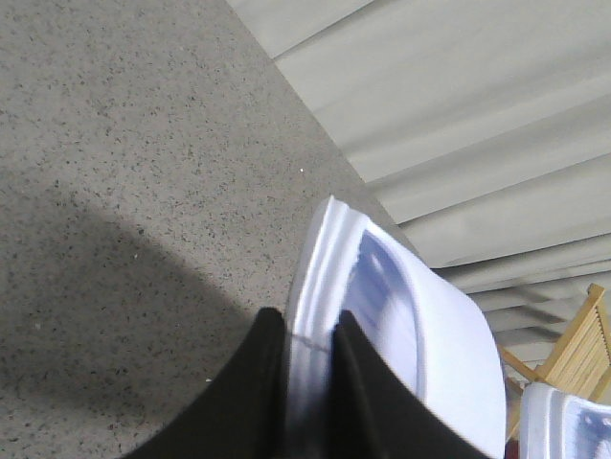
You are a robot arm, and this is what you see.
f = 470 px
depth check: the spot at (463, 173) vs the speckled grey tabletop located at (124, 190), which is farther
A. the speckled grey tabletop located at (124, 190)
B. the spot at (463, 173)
B
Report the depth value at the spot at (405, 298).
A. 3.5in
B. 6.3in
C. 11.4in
B
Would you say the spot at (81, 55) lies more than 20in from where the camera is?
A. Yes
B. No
B
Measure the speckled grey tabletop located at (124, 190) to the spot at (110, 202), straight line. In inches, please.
0.6in.
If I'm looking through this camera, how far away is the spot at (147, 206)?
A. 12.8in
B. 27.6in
A
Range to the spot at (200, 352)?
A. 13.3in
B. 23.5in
A
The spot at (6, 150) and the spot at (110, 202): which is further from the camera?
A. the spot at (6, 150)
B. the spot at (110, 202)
B
